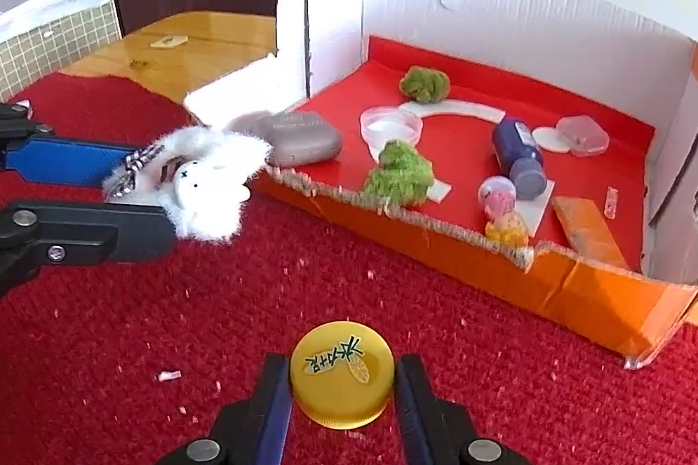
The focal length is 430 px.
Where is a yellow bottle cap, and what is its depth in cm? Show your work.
Position in the image: (341, 382)
Endpoints: (342, 320), (342, 430)
Span in the image = 430 - 320 = 110 px
Actual span ~ 3.1 cm
Distance from the camera = focal length * actual span / span in the image = 430 * 3.1 / 110 = 12.1 cm
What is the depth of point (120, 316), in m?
0.189
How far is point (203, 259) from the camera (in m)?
0.214
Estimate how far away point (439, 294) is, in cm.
20.0
